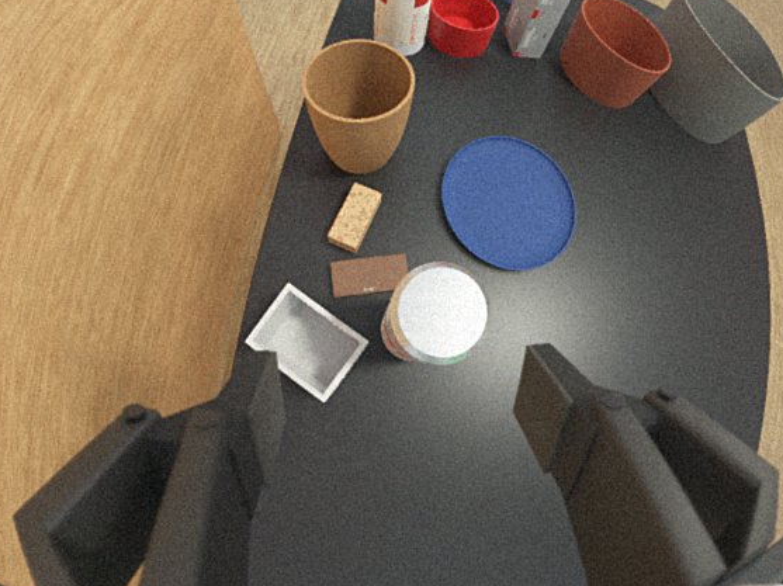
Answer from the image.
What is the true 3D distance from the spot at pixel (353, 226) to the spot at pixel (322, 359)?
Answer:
112 millimetres
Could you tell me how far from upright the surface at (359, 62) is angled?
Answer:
2°
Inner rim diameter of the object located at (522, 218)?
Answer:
131 millimetres
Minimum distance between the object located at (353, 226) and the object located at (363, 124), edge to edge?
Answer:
13 millimetres
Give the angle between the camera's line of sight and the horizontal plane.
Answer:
80°
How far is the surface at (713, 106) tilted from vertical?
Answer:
2°
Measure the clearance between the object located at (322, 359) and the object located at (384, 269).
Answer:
14 millimetres
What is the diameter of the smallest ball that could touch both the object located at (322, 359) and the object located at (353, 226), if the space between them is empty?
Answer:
52 millimetres
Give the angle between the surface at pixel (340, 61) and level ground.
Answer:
89°
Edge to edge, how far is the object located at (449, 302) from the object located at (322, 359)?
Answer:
12 millimetres
